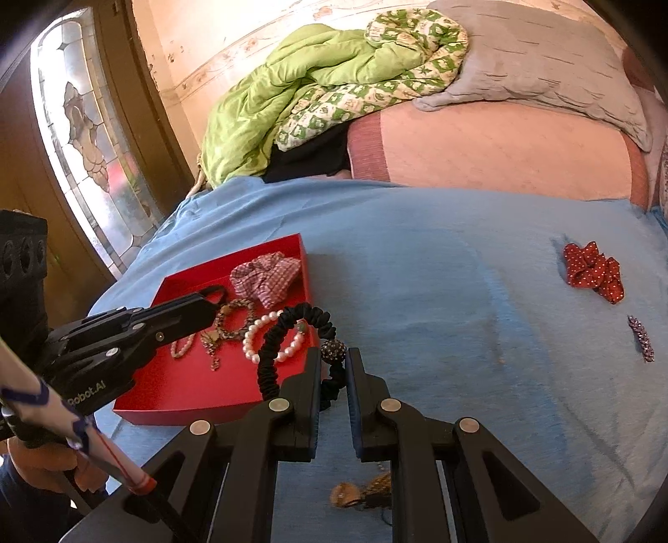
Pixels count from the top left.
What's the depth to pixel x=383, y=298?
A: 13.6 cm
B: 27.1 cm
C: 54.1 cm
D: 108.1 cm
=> B
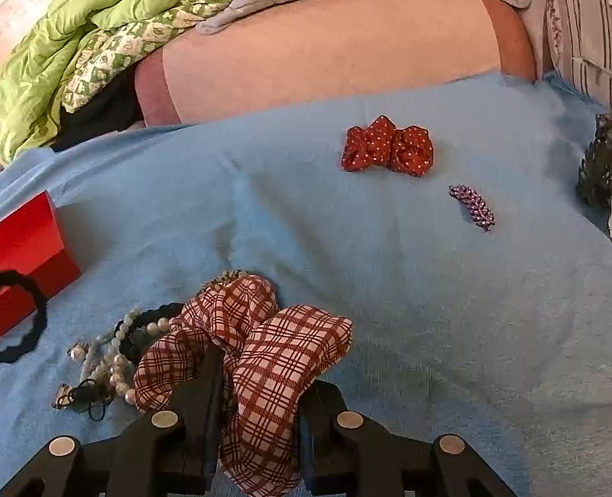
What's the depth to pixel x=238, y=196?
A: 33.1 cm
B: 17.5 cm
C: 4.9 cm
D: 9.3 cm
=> A
